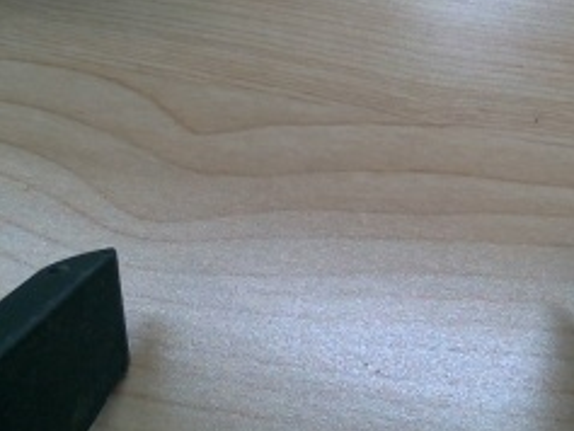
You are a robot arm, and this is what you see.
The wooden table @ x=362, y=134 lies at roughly 0.159 metres from the camera.
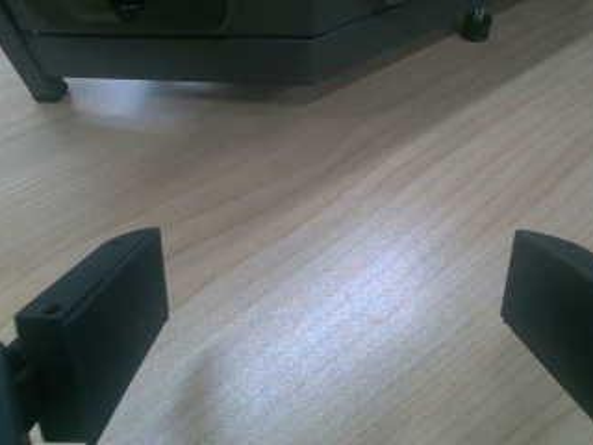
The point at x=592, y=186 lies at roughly 0.107 metres from the camera.
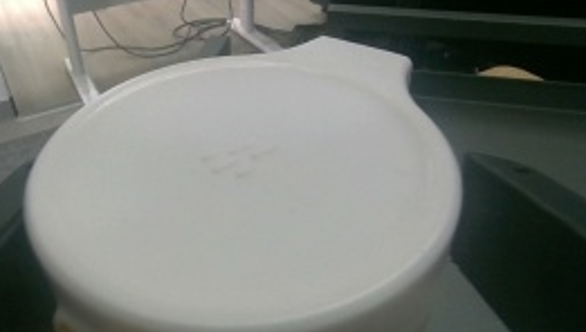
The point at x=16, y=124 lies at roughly 1.618 metres from the camera.
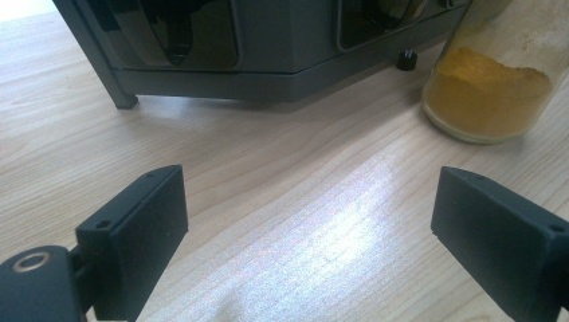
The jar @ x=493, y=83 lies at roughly 0.107 metres from the camera.
